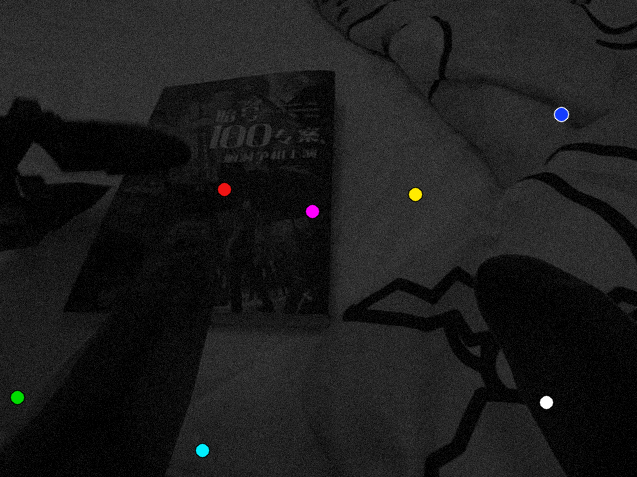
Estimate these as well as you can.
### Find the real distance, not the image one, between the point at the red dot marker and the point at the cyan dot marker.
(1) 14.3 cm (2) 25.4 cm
(1) 14.3 cm

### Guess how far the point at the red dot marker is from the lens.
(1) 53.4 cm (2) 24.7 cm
(2) 24.7 cm

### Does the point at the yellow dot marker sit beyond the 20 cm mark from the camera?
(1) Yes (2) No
(1) Yes

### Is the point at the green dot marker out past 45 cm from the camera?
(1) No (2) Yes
(1) No

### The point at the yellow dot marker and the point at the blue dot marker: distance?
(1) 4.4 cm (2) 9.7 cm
(2) 9.7 cm

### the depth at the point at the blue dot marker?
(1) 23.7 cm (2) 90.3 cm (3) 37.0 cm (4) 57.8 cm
(1) 23.7 cm

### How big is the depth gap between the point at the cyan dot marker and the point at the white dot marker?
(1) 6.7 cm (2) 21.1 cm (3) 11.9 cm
(3) 11.9 cm

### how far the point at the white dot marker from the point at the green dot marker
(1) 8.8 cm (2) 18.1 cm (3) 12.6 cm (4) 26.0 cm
(4) 26.0 cm

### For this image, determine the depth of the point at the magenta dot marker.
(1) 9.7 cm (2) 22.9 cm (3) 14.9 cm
(2) 22.9 cm

